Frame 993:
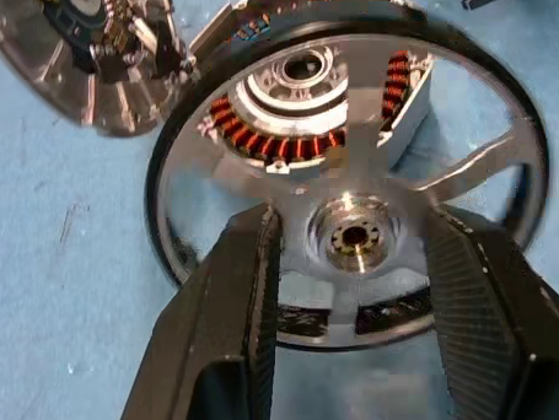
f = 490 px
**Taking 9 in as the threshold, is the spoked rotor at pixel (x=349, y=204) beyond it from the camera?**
No.

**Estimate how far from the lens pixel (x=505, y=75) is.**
~3.5 in.

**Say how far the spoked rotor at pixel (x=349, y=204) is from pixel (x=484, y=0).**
~4.7 in.

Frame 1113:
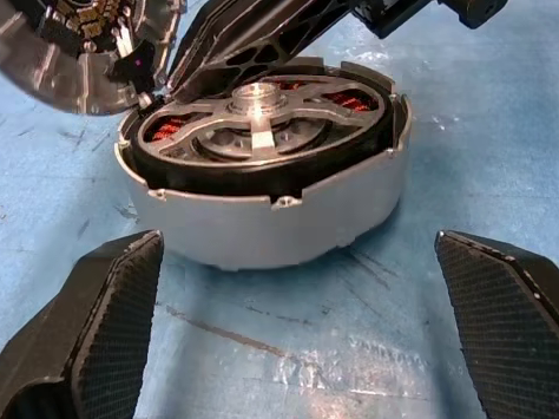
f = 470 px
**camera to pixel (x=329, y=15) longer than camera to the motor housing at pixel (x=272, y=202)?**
Yes.

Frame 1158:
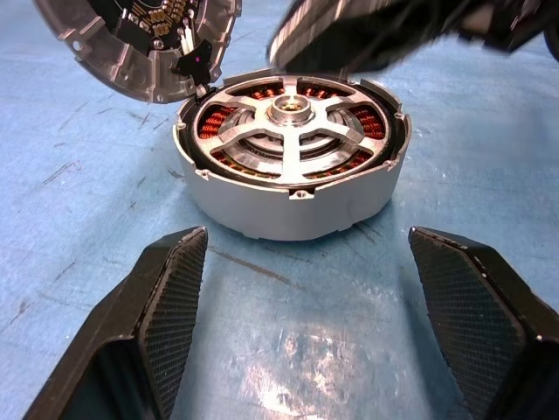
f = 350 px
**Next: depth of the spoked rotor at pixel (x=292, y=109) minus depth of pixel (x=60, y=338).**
~1.1 in.

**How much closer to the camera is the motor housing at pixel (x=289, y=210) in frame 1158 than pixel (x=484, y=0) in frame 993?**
2.3 in.

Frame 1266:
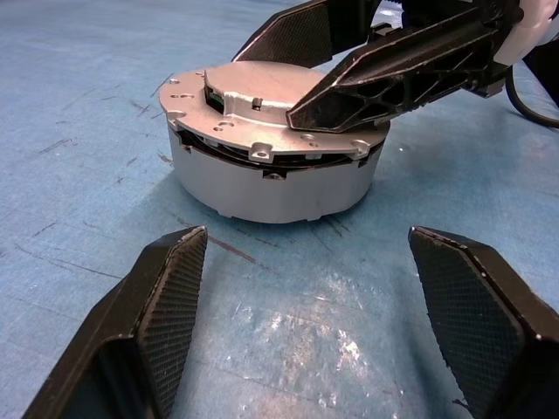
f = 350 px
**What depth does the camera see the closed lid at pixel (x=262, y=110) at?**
~4.7 in.

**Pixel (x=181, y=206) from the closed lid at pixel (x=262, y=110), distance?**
~2.3 in.

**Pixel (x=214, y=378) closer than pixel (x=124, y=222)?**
Yes.

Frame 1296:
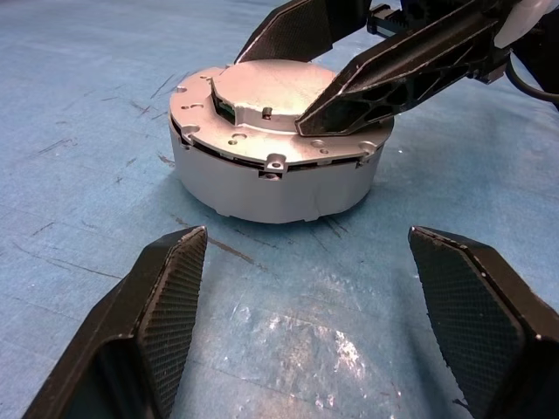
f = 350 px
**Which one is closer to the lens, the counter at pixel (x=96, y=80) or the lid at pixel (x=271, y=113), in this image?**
The lid.

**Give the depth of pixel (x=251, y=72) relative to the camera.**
~5.7 in.

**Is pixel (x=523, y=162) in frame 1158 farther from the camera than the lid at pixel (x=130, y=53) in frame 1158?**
Yes.

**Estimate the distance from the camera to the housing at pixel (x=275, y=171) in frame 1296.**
~4.6 in.

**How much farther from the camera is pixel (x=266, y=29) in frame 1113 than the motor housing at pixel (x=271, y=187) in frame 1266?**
1.0 in.

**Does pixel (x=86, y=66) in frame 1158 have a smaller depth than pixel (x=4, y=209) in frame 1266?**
Yes.

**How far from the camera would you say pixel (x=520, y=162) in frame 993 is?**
~4.6 in.

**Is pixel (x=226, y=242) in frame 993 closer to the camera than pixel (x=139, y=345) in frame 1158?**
No.

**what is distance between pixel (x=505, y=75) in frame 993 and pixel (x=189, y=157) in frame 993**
~2.7 in.

